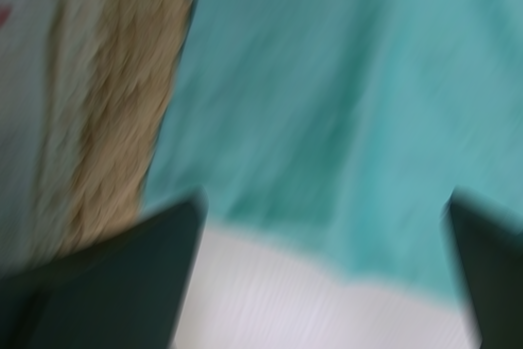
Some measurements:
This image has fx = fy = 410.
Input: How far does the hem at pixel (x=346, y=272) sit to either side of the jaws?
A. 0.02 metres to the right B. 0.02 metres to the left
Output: A
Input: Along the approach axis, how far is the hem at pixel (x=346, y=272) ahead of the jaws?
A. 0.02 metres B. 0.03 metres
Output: B
